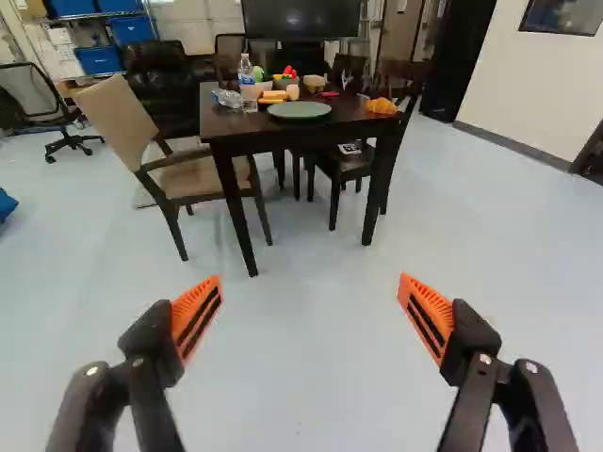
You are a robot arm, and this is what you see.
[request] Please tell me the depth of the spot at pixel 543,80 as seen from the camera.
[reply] Close to 218.3 centimetres.
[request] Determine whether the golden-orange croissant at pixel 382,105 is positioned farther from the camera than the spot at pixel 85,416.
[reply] yes
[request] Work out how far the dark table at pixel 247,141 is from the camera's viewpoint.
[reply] About 72.8 centimetres from the camera.
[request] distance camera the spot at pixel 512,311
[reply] 102.3 centimetres.
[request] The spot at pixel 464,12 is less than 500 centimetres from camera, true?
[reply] yes
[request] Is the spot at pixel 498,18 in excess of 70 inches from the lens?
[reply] yes
